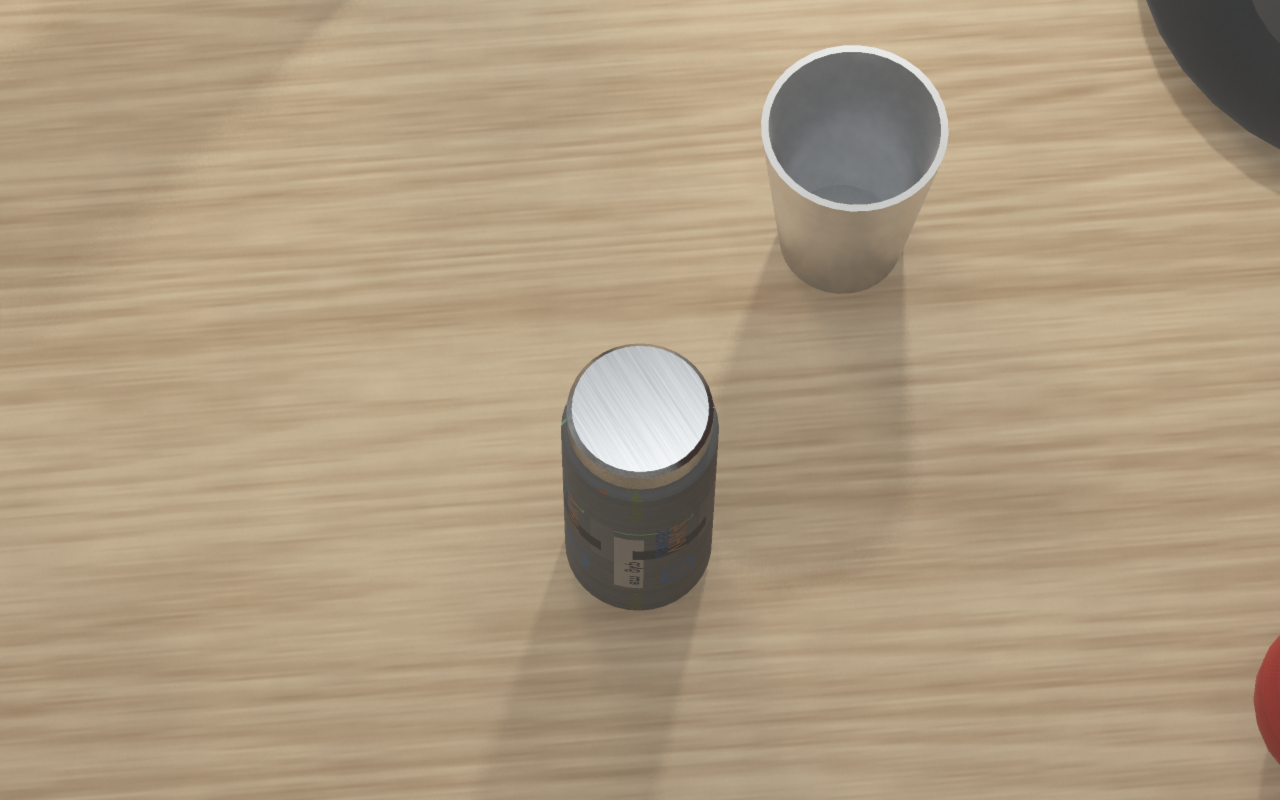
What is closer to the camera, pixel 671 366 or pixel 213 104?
pixel 671 366

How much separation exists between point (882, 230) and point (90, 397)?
34.7 cm

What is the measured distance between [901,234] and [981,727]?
210mm

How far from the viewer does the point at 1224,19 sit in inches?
64.02

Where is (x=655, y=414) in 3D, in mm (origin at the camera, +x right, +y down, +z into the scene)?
(6, 6, 1398)

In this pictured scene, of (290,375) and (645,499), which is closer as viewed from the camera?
(645,499)

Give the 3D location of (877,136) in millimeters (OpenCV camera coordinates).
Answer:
(102, -113, 1560)

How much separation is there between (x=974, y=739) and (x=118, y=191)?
44.6 centimetres

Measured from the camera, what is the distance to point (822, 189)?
5.242 feet

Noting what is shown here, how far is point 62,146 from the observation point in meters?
1.61

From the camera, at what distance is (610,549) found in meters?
1.46

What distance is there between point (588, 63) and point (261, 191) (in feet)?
0.52

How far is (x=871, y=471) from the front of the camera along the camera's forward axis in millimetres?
1548

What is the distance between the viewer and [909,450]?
1.55 m

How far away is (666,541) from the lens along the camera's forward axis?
4.754 feet

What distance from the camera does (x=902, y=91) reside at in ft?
5.00
